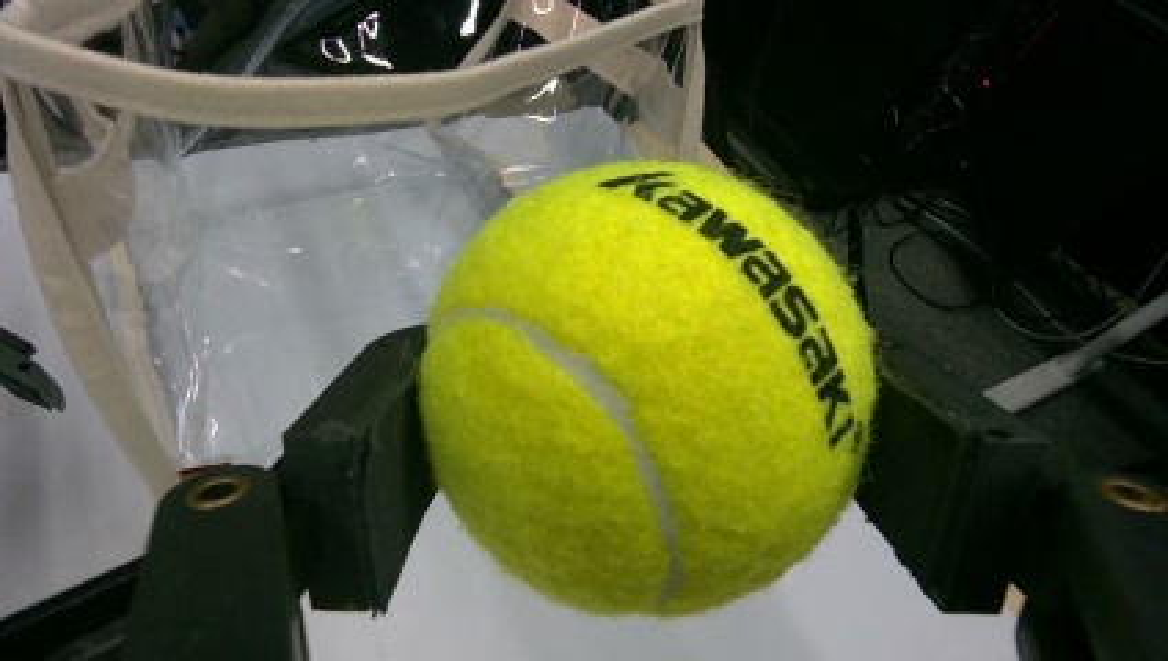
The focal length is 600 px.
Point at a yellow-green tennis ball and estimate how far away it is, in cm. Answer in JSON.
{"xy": [651, 373], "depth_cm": 6.6}
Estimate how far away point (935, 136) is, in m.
1.657
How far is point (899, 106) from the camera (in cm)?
143.5
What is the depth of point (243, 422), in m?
0.296
